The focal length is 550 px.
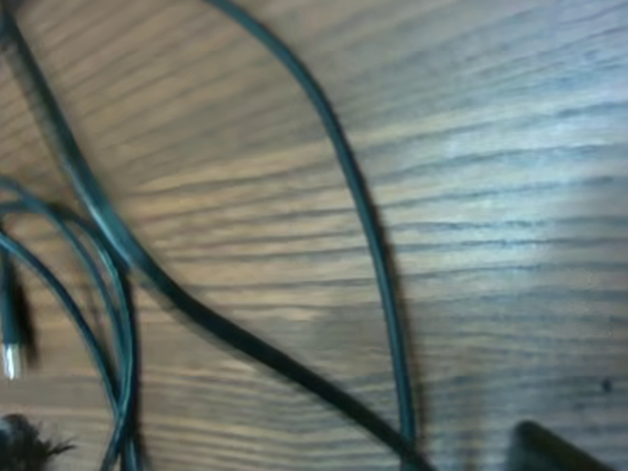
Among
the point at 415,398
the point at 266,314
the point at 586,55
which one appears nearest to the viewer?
the point at 586,55

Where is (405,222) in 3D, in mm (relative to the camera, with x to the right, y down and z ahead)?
(26, -4, 161)

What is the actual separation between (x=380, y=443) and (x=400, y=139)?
0.091 metres

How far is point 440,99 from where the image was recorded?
156 mm

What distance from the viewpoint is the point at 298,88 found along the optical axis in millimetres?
174

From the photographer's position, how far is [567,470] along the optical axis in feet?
0.262

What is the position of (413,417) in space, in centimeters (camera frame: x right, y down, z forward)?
(2.9, 5.3, 16.1)

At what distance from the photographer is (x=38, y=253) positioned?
0.232m

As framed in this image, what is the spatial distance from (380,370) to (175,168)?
3.95 inches

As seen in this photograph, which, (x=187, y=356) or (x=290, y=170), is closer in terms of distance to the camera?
(x=290, y=170)

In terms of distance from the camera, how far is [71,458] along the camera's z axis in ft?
0.743

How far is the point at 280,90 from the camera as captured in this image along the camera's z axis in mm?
178

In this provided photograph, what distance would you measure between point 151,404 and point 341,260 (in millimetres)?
97

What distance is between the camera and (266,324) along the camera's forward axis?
0.183m

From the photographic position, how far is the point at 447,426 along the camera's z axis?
157 millimetres

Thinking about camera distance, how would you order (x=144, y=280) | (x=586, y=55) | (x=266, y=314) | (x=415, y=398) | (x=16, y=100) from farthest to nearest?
(x=16, y=100)
(x=144, y=280)
(x=266, y=314)
(x=415, y=398)
(x=586, y=55)

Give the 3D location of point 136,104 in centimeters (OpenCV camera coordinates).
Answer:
(-6.7, -5.0, 20.4)

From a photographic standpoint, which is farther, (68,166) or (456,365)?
(68,166)

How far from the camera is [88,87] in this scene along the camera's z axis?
0.706ft

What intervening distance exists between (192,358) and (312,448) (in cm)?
5.4

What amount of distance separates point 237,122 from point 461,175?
7.6cm

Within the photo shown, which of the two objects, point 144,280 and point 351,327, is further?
point 144,280
